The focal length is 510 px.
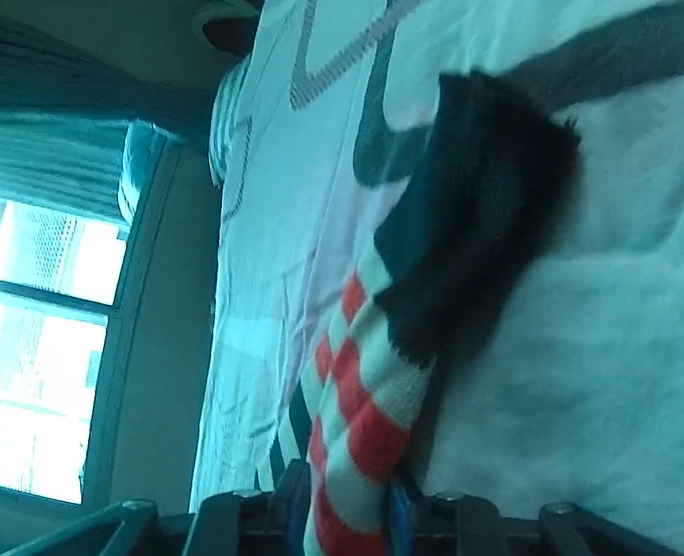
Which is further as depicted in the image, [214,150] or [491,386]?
[214,150]

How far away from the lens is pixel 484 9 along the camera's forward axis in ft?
0.57

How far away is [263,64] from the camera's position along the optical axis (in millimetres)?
518

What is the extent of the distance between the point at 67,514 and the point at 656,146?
7.372 feet

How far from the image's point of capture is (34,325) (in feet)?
6.05

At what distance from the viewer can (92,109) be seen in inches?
70.32

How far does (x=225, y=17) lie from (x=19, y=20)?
94.4 centimetres

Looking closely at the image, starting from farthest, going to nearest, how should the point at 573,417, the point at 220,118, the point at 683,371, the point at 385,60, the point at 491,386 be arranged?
the point at 220,118
the point at 385,60
the point at 491,386
the point at 573,417
the point at 683,371

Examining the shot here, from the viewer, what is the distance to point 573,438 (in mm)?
102

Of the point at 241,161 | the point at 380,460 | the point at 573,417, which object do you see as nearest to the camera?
the point at 573,417

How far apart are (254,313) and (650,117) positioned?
321mm

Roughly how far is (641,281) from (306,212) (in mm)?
243

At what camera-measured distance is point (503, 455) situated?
120 millimetres

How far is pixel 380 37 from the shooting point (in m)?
0.27

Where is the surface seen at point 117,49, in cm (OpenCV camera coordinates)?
(-92.7, -99.3, 182.6)

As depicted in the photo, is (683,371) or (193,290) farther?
(193,290)

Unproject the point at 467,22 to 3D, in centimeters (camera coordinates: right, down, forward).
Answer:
(5.0, -10.6, 18.4)

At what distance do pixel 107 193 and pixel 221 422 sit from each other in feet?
6.69

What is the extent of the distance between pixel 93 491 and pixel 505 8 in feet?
6.99

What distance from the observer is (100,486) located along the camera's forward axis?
1759 millimetres

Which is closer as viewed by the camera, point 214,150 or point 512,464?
point 512,464

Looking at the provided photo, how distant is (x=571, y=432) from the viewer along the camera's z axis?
103 millimetres

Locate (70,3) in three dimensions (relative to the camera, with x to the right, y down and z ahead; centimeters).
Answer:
(-114.8, -123.5, 171.9)
